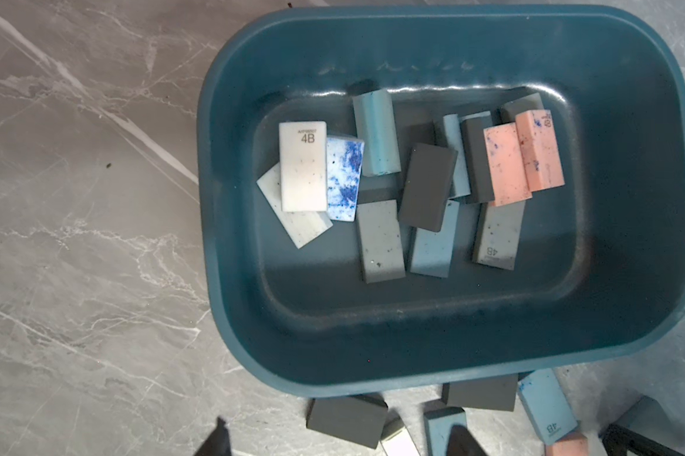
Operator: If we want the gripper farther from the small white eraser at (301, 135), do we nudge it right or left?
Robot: right
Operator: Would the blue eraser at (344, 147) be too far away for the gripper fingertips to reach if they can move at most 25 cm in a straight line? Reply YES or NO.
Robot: NO
